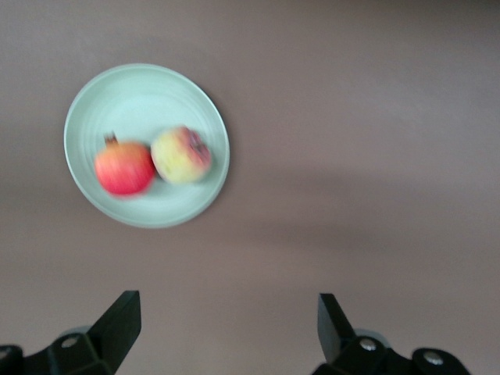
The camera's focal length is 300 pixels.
**If the fruit at [181, 155] and the green plate at [134, 101] were each packed in a box cut exactly to size, which box would the fruit at [181, 155] go into, the smaller box or the bigger box?**
The smaller box.

**Sharing only one half of the picture, right or left, which half would mostly show the green plate at [134, 101]?**
Left.

